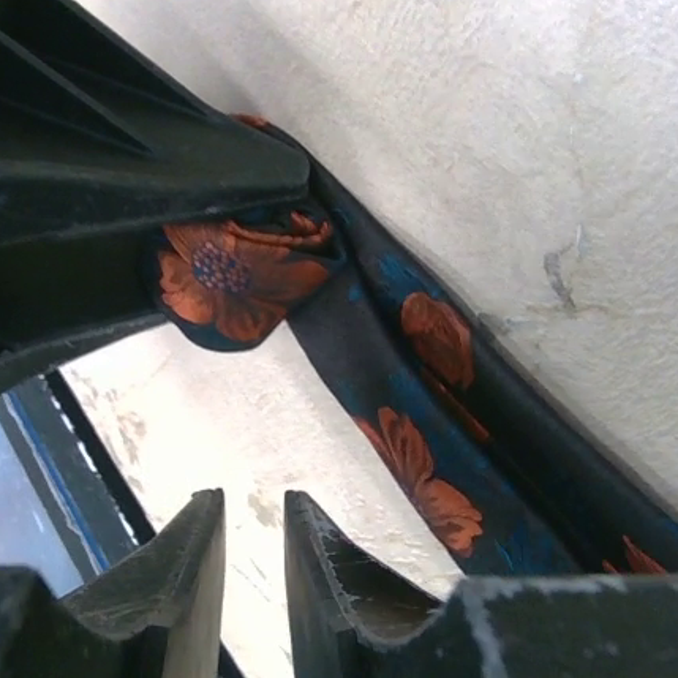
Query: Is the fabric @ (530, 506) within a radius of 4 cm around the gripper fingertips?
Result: No
